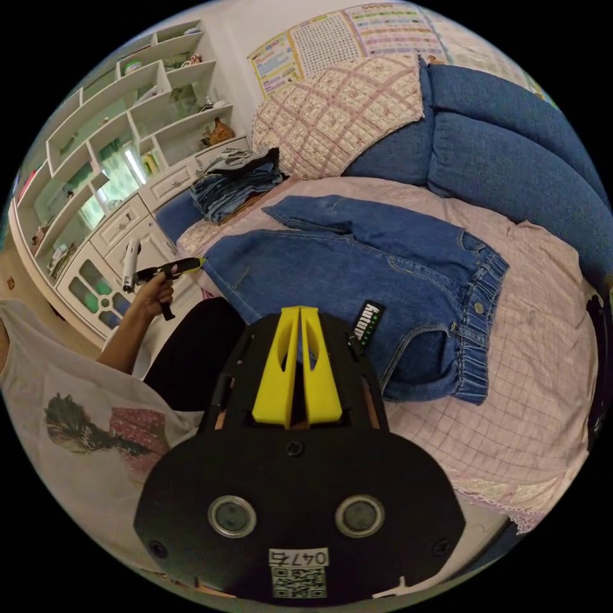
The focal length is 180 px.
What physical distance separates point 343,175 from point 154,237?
217.1 centimetres

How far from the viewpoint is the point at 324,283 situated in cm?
46.3

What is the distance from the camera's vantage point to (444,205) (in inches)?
23.81

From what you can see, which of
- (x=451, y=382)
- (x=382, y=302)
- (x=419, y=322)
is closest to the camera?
(x=451, y=382)

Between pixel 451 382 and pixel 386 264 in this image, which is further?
pixel 386 264

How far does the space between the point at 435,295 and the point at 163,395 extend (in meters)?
0.834

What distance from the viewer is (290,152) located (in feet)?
3.451

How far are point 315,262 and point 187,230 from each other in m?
1.570

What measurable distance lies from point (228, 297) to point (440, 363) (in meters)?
0.587

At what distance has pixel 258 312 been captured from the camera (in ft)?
1.522

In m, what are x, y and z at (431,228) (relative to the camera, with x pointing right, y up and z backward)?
(0.392, 0.266, -0.458)

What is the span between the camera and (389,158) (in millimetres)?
717

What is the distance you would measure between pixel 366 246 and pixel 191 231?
1.543 metres

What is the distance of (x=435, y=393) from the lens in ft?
0.737

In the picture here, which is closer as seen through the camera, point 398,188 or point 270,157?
point 398,188

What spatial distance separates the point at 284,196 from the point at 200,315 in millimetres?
969

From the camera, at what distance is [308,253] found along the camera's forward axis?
558 millimetres

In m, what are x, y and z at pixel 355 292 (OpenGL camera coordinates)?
(0.108, 0.046, -0.410)

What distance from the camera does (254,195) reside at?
3.920ft

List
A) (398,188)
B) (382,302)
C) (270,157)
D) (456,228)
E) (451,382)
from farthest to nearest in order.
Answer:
(270,157), (398,188), (456,228), (382,302), (451,382)

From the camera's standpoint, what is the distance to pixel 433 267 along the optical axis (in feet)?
1.259

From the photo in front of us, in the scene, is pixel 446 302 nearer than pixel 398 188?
Yes

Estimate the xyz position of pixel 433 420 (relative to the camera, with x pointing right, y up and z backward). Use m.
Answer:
(0.228, -0.200, -0.247)
